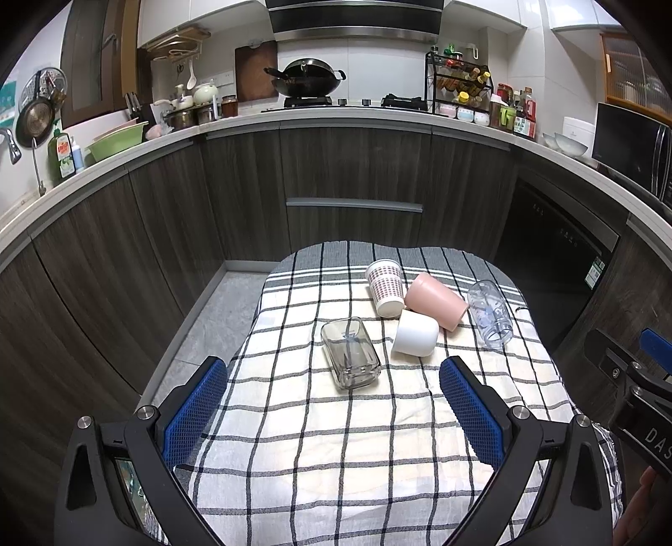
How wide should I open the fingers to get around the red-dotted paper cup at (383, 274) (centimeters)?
5.8 cm

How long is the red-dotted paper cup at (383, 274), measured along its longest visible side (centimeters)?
11.1 cm

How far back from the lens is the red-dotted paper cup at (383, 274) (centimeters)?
46.9 cm

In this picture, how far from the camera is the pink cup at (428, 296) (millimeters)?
425 mm

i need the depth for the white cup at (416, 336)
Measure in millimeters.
362 mm

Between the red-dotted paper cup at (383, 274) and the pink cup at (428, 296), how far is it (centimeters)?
9.3 cm

